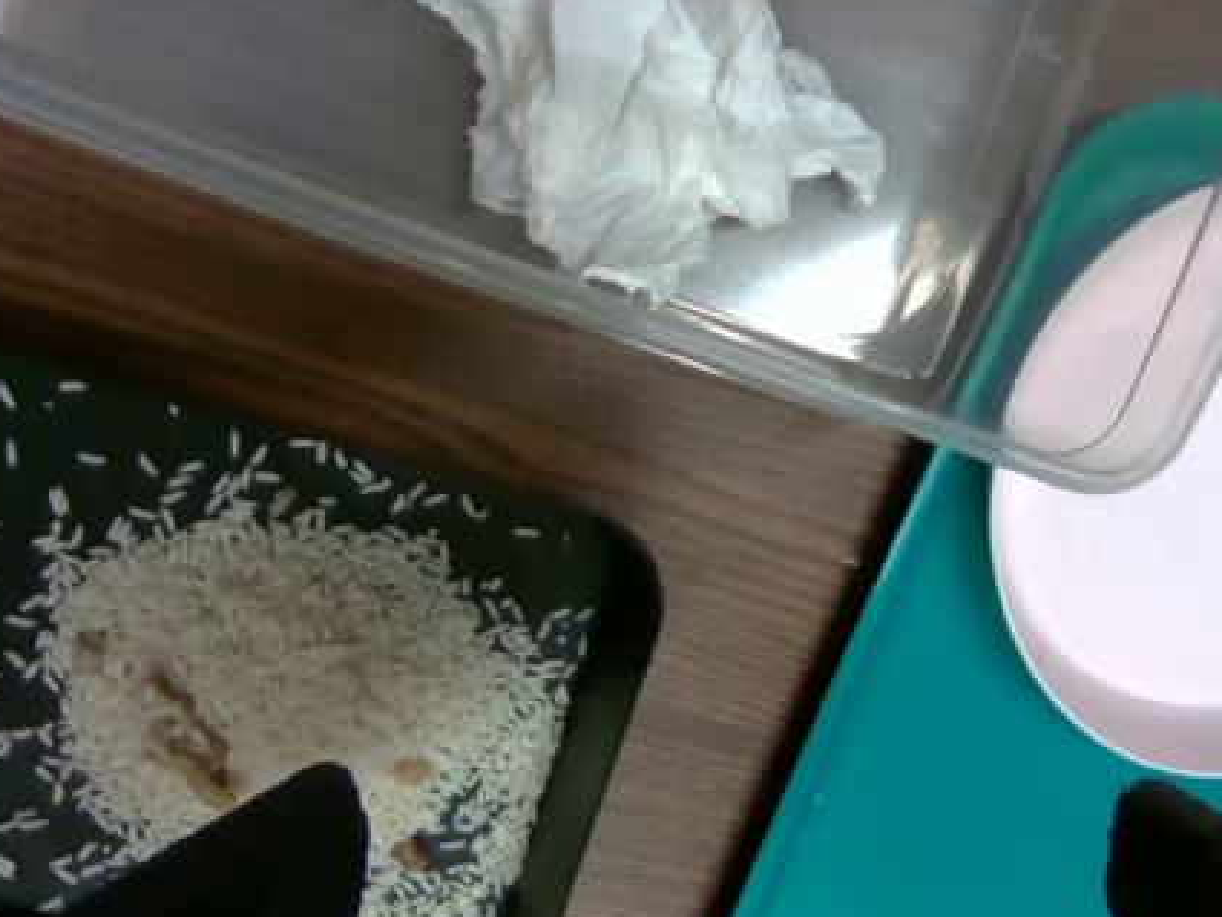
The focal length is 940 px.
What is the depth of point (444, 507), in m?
0.253
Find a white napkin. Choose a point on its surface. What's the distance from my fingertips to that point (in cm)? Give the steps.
Where the fingertips would meet: pixel (731, 816), depth ~ 9.5 cm
White napkin: pixel (659, 119), depth ~ 21.1 cm
Forward = object depth - fingertip depth = 21.1 - 9.5 = 11.6 cm
Right of the fingertips ~ -1.7 cm
Down from the fingertips ~ -11.7 cm
Straight-line distance = sqrt(forward**2 + right**2 + down**2) = sqrt(11.6**2 + (-1.7)**2 + (-11.7)**2) = 16.6 cm
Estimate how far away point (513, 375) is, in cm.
25.4
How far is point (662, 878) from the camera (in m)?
0.291
